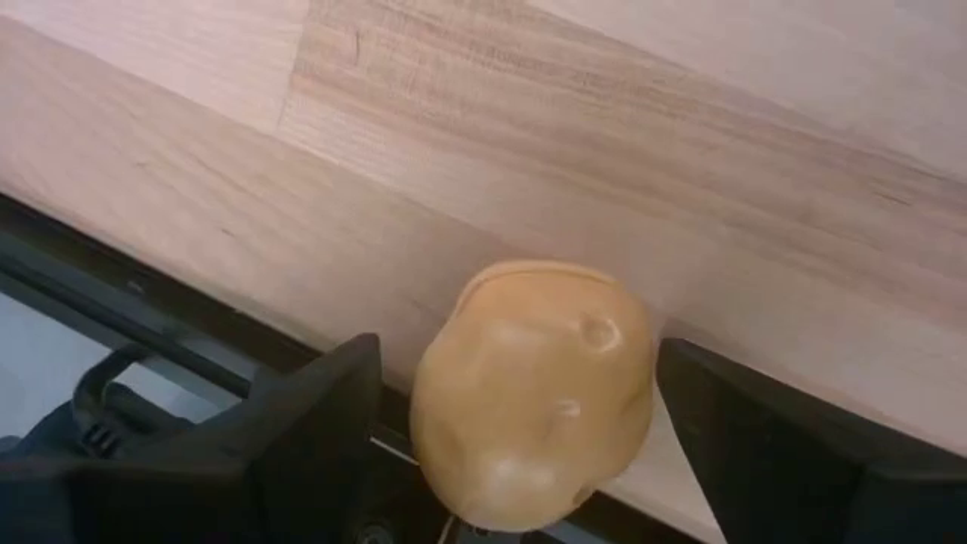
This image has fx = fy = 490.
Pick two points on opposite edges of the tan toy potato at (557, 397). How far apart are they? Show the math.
Physical size ≈ 4.3 cm
Endpoints: (414, 391), (651, 402)
Size in the image = √((651 - 414)² + (402 - 391)²) = 237 px
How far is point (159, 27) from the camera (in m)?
0.116
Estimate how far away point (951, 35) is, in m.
0.084
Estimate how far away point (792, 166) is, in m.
0.094
